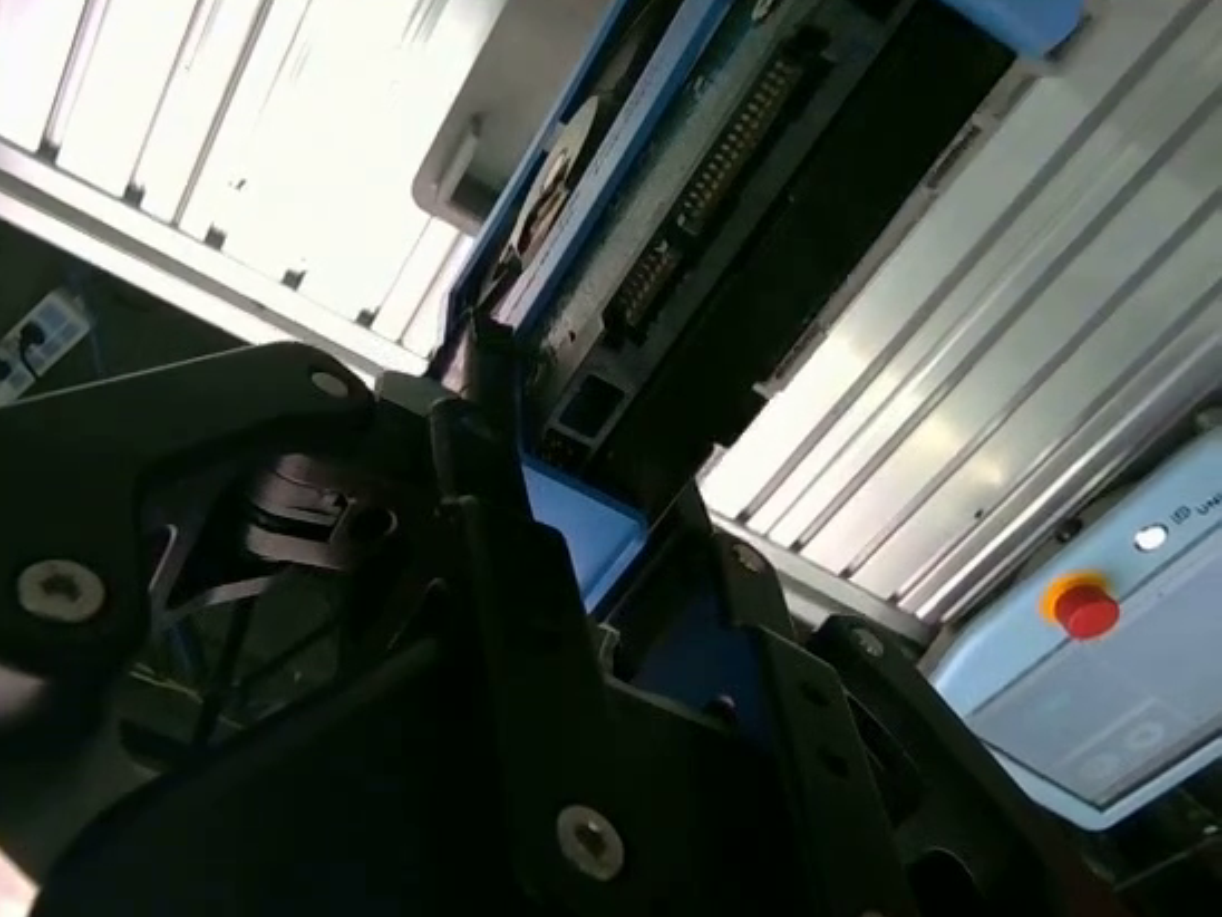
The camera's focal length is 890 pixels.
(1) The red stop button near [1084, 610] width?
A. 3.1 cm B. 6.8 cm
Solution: A.
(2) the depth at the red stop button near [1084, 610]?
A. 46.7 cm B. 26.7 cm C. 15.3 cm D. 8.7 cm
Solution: A.
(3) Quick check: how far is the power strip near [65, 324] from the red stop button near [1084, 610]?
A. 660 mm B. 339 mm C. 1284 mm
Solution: C.
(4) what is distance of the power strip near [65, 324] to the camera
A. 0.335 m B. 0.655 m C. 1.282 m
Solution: C.
